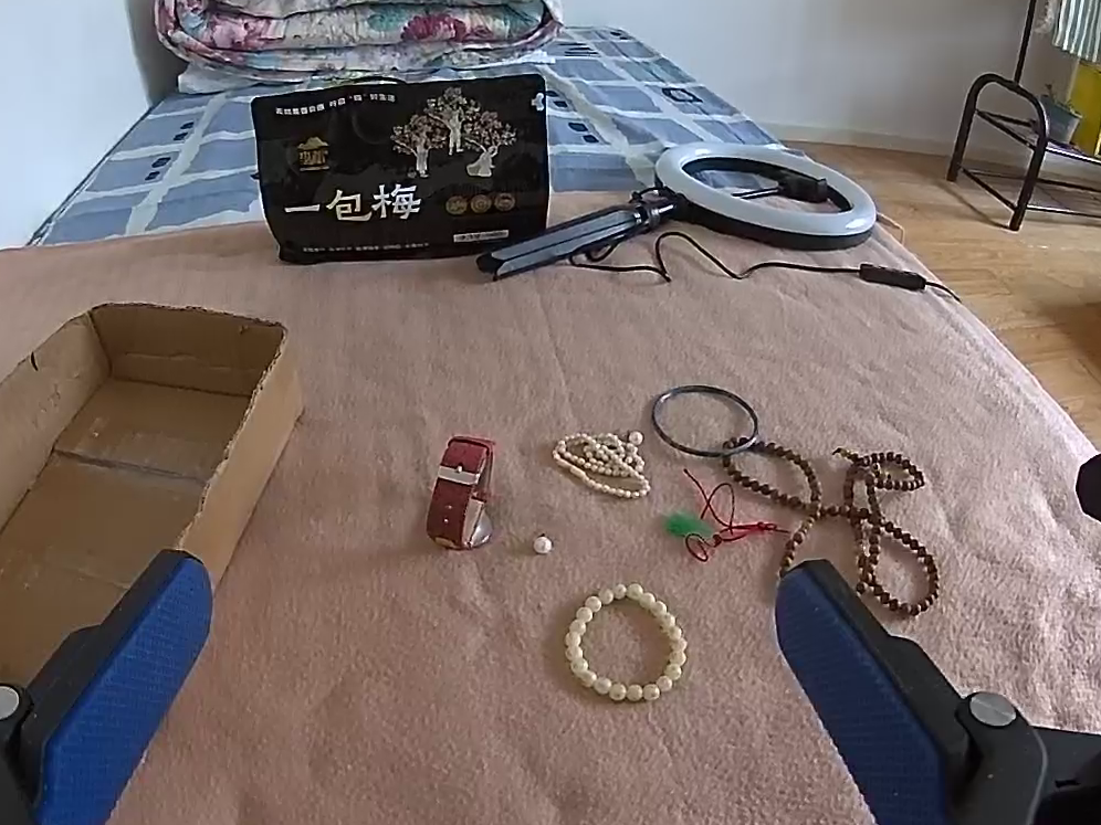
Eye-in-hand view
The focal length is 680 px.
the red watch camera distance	316mm
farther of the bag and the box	the bag
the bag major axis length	239mm
